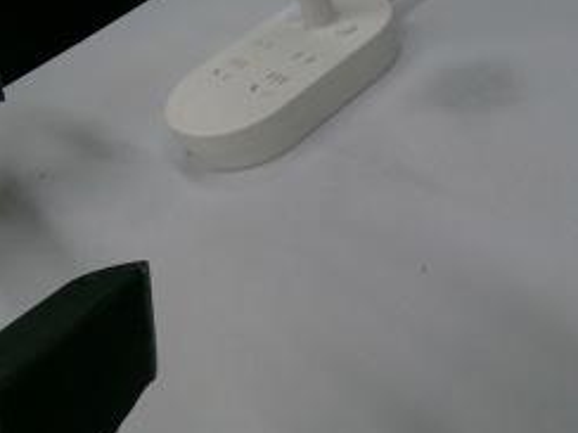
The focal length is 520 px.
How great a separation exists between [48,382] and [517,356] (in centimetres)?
17.8

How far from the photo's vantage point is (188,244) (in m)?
0.302

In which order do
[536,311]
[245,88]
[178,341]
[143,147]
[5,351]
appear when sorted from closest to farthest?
[5,351]
[536,311]
[178,341]
[245,88]
[143,147]

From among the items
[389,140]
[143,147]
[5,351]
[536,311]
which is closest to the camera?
[5,351]

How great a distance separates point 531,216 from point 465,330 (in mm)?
69

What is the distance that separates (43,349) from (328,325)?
6.98 inches

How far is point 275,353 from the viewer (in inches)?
9.16

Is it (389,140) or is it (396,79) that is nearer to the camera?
(389,140)

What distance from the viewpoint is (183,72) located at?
45.1 cm

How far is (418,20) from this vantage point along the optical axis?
389 mm

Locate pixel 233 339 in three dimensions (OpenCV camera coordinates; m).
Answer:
(-0.026, 0.058, 0.246)

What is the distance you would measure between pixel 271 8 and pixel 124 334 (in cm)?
45.4

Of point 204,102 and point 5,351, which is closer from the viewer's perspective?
point 5,351

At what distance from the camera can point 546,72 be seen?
30.0cm

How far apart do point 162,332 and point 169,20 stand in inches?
15.01

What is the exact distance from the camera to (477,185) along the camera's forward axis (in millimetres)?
259

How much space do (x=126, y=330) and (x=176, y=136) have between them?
0.265 m

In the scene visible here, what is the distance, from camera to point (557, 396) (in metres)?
0.177

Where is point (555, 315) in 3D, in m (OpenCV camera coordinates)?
(0.108, 0.040, 0.197)

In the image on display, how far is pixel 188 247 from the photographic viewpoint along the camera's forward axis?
301 mm

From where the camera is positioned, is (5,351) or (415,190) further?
(415,190)

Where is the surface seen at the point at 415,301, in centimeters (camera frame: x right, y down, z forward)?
(5.7, 3.8, 22.5)

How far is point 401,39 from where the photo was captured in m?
0.379
